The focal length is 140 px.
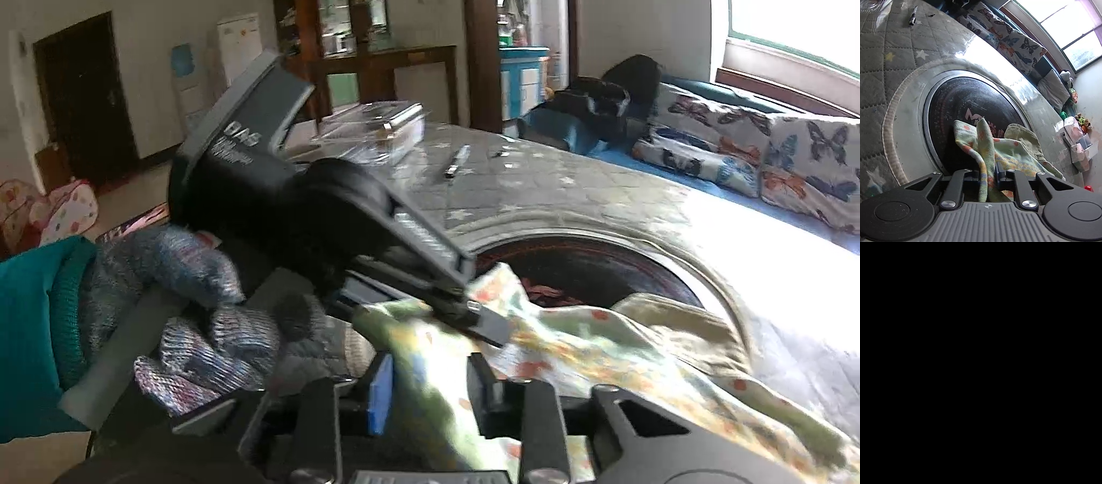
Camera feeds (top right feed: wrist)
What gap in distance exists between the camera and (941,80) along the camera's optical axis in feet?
0.690

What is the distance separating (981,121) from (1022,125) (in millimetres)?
166

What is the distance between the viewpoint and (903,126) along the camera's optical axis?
138 mm

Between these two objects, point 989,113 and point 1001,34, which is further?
point 1001,34

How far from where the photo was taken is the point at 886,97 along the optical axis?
135mm

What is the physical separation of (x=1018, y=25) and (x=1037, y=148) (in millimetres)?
2118

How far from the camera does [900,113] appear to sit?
0.463ft

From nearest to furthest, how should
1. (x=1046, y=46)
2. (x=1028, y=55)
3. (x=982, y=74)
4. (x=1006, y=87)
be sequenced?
1. (x=982, y=74)
2. (x=1006, y=87)
3. (x=1028, y=55)
4. (x=1046, y=46)

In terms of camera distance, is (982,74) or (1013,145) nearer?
(1013,145)

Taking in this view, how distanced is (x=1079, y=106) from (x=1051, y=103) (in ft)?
2.612

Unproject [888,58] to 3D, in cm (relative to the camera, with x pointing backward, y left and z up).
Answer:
(-15.6, 13.7, 9.4)

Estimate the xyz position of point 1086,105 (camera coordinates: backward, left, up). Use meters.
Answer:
(-1.923, -1.854, 0.313)

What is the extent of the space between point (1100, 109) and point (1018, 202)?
8.193ft

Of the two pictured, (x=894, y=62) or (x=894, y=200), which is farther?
(x=894, y=62)

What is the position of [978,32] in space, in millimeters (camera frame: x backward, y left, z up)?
(-1312, 38, 992)

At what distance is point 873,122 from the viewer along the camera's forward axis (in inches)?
4.45

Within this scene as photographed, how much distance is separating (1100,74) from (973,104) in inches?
119.52

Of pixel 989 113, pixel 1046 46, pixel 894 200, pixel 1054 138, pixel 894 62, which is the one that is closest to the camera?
pixel 894 200

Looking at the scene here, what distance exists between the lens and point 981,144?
15.7cm

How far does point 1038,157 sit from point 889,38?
1.225ft

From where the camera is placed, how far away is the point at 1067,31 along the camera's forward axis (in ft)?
6.194

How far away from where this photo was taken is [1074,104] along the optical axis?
2.055 metres

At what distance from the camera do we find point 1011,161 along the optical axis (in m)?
0.189
